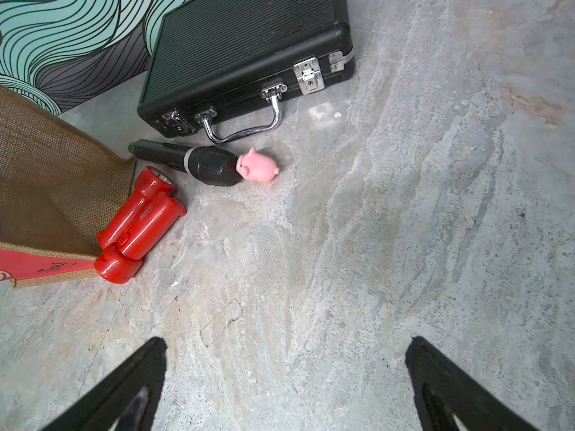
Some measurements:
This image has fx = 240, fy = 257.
Relative to the gripper, is the black case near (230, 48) on the left?
1) Yes 2) No
1
Could you tell me how far to the left or right the tiny pink pig is from the fingers?
1) 29 mm to the left 2) 29 mm to the right
1
Looking at this photo, what's the depth of the black case?
1) 307 mm 2) 460 mm 3) 205 mm
1
